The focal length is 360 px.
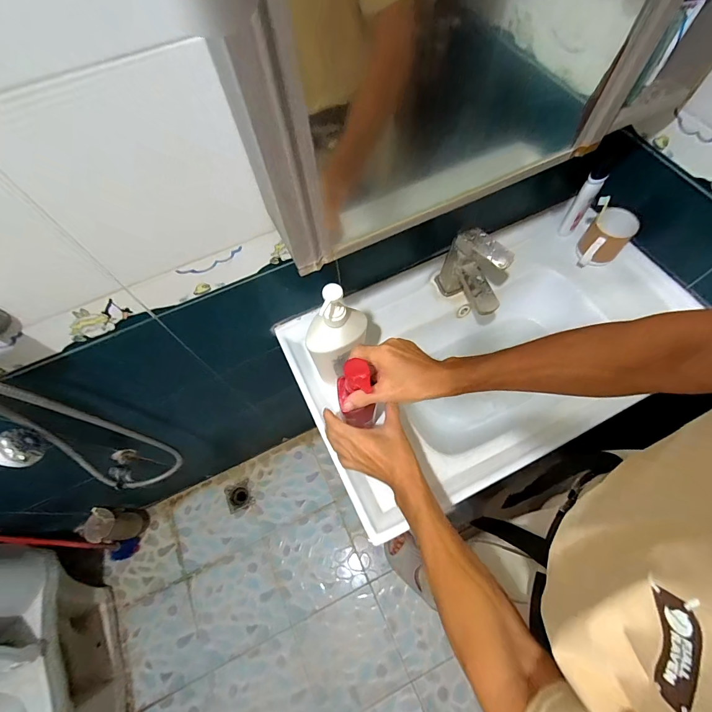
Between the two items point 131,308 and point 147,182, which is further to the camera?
point 131,308

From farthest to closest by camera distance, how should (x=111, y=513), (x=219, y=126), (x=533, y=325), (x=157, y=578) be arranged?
(x=157, y=578) → (x=111, y=513) → (x=533, y=325) → (x=219, y=126)

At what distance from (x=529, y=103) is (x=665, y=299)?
0.562 metres

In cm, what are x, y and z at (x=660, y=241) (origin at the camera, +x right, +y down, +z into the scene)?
(62.2, -23.4, 72.5)

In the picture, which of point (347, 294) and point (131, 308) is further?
point (347, 294)

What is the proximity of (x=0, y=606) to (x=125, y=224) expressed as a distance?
41.90 inches

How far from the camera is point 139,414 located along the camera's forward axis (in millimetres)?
797

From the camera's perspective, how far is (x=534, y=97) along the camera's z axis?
0.859 m

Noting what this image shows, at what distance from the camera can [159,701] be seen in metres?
1.108

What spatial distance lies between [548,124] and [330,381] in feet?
2.700

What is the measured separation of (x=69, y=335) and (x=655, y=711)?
733 millimetres

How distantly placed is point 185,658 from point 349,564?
60.4 cm

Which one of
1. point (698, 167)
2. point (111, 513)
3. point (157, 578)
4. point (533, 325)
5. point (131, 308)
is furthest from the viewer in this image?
point (157, 578)

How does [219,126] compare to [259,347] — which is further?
[259,347]

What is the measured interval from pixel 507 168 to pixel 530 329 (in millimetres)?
423

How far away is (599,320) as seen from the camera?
2.618 ft

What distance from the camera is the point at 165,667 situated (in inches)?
45.53

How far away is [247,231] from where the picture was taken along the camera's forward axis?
528mm

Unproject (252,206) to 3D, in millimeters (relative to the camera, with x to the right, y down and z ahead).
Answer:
(-144, -209, 495)

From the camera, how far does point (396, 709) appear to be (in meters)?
1.106

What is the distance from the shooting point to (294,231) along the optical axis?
401 mm

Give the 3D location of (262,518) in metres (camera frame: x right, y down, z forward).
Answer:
(-0.357, 0.620, 1.357)

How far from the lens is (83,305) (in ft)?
1.670
